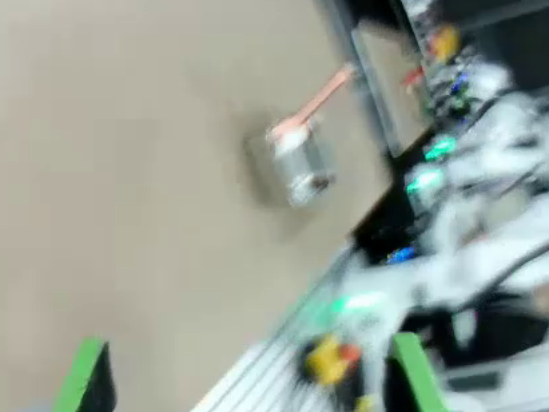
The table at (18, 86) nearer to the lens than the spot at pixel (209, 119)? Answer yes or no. Yes.
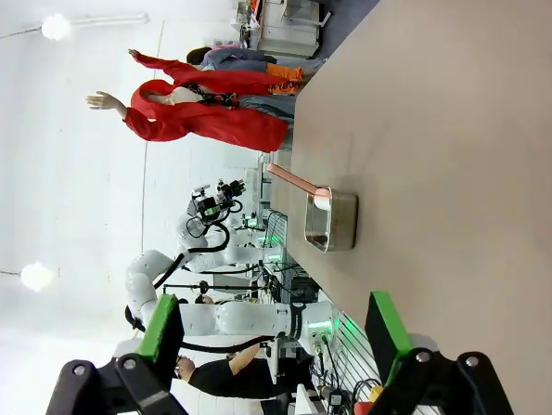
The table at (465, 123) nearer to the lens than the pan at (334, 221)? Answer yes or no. Yes.
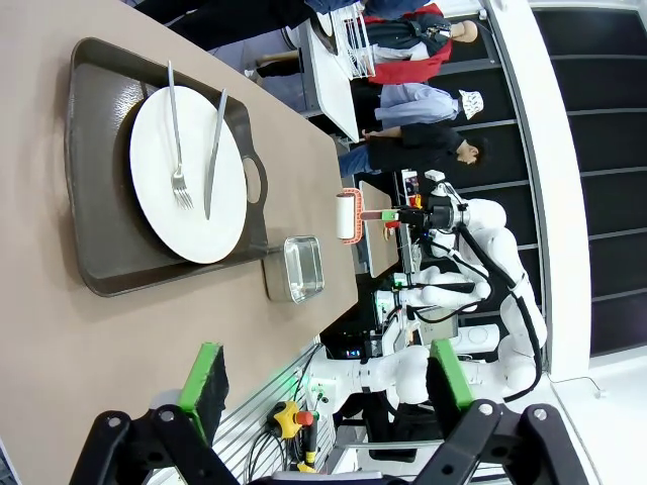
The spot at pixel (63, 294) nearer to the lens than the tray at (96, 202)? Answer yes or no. Yes.
